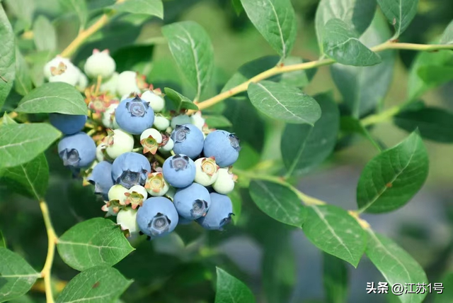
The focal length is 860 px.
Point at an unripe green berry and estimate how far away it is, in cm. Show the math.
Pixel: (100, 64)
Endpoints: (83, 68), (114, 62)
Apparent size = sqrt((114 - 83)**2 + (68 - 62)**2) = 32 px
Actual size ~ 1.3 cm
Depth = focal length * actual size / apparent size = 860 * 1.3 / 32 = 34.9 cm
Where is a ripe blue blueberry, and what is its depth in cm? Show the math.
Pixel: (157, 216)
Endpoints: (140, 229), (173, 205)
Apparent size = sqrt((173 - 140)**2 + (229 - 205)**2) = 41 px
Actual size ~ 1.5 cm
Depth = focal length * actual size / apparent size = 860 * 1.5 / 41 = 31.5 cm
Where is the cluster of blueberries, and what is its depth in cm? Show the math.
Pixel: (151, 162)
Endpoints: (54, 113), (231, 204)
Apparent size = sqrt((231 - 54)**2 + (204 - 113)**2) = 199 px
Actual size ~ 7.2 cm
Depth = focal length * actual size / apparent size = 860 * 7.2 / 199 = 31.1 cm
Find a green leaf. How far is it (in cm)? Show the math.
Pixel: (366, 76)
Endpoints: (352, 115), (385, 20)
Apparent size = sqrt((385 - 352)**2 + (115 - 20)**2) = 101 px
Actual size ~ 5.0 cm
Depth = focal length * actual size / apparent size = 860 * 5.0 / 101 = 42.6 cm
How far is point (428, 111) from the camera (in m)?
0.435
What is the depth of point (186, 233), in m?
0.420
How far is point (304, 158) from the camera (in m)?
0.398
